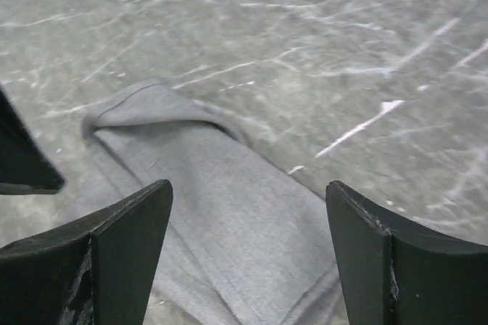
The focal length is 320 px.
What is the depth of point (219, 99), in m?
0.32
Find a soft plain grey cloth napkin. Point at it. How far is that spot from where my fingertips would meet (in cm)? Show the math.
Where the fingertips would meet: at (248, 188), depth ≈ 14.9 cm
Soft plain grey cloth napkin: at (247, 269), depth ≈ 24.7 cm
Ahead = object depth - fingertip depth = 24.7 - 14.9 = 9.8 cm
Right of the fingertips ≈ -0.5 cm
Down from the fingertips ≈ 7.6 cm
Straight-line distance = sqrt(ahead^2 + right^2 + down^2) = sqrt(9.8^2 + (-0.5)^2 + 7.6^2) = 12.4 cm
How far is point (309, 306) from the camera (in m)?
0.24
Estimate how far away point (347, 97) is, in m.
0.31
